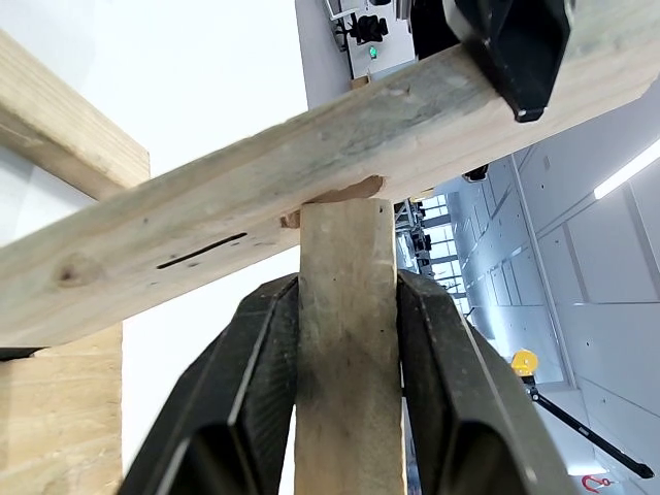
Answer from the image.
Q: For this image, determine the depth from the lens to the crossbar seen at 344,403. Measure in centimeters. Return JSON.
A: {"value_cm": 8}
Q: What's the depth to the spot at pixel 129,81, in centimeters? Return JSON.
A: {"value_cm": 20}
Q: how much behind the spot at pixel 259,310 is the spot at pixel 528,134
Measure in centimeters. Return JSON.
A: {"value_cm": 3}
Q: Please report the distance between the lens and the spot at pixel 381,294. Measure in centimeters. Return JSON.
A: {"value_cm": 8}
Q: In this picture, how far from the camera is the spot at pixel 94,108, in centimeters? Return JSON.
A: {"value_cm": 18}
